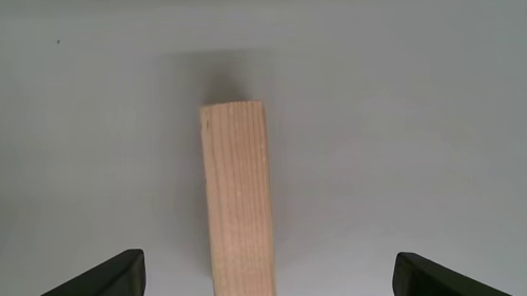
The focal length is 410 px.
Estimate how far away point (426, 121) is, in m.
0.291
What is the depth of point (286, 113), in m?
0.284
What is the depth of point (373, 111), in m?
0.287
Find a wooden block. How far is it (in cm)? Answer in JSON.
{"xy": [233, 127], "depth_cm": 22.1}
